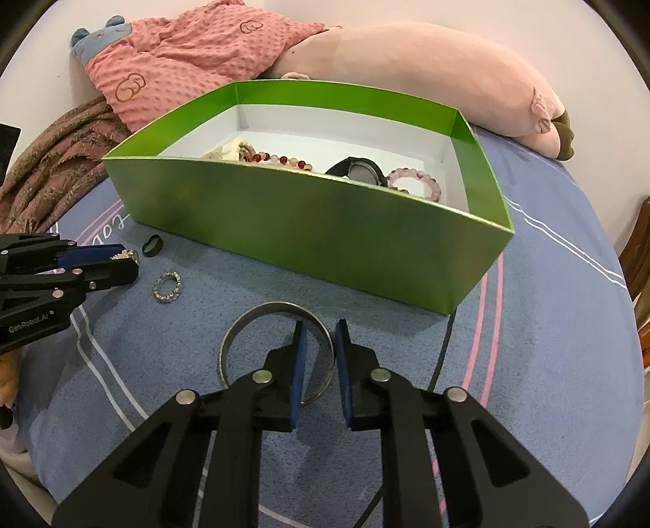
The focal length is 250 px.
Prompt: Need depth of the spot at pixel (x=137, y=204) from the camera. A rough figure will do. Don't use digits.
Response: Six inches

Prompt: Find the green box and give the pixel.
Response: (x=308, y=239)

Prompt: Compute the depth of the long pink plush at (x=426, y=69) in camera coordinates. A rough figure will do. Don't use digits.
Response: Twelve inches

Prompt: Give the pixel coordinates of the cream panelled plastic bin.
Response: Not in the image

